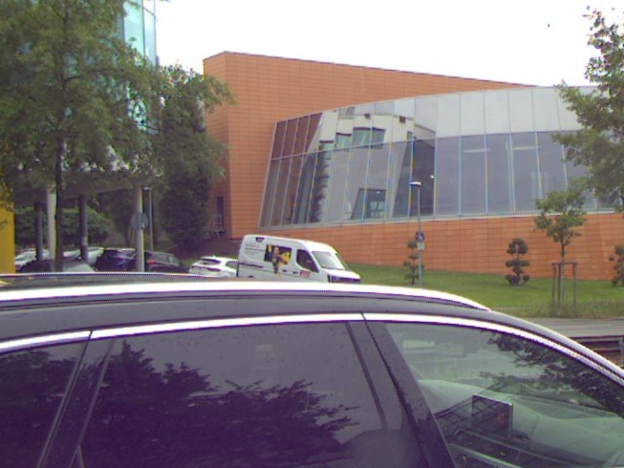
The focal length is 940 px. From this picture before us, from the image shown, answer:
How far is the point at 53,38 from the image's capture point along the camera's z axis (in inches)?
899

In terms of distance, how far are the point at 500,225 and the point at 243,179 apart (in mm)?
18953

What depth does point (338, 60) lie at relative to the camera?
69.2 metres

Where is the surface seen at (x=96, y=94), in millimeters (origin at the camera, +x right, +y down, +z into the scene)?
(-5207, -3226, 22757)

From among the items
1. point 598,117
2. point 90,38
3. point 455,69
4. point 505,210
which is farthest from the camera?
point 455,69

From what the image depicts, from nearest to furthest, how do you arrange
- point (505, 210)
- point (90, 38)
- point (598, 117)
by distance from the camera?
point (90, 38) → point (598, 117) → point (505, 210)

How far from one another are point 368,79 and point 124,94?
1852 inches

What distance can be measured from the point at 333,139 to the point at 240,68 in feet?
30.4

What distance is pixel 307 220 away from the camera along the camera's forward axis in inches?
2345

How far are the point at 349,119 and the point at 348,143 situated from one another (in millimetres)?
1498

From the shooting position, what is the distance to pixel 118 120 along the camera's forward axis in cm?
2371

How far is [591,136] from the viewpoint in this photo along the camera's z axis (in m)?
35.2

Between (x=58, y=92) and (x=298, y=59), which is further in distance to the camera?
(x=298, y=59)

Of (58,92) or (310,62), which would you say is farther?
(310,62)

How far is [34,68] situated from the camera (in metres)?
22.9

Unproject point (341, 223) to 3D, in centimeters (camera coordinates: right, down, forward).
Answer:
(183, -55, 5737)

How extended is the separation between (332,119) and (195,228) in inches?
440

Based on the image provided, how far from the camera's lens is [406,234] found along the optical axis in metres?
46.7

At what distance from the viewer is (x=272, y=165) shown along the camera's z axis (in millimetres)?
65303

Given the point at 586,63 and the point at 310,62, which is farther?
the point at 310,62

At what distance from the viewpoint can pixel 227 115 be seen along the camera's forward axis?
208ft

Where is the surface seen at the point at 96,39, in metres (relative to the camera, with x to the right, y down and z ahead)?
(-5.34, -4.61, 23.37)

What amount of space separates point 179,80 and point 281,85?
40684mm
